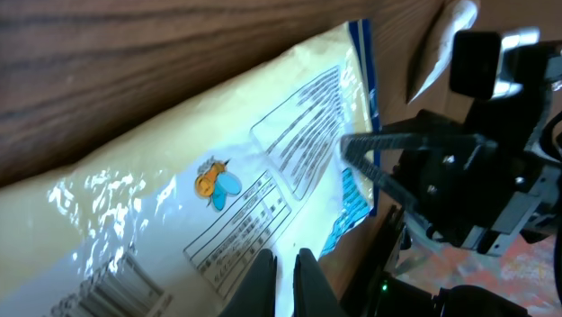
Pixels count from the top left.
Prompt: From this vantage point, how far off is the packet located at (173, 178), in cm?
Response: Around 10 cm.

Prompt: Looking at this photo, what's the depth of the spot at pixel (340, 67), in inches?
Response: I'd say 7 in.

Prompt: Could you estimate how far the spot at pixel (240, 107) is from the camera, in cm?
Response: Roughly 12 cm.

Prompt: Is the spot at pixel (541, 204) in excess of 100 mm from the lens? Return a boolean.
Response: true

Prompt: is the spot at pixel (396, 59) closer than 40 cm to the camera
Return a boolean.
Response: true

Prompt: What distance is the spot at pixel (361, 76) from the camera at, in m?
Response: I'd estimate 0.18 m.

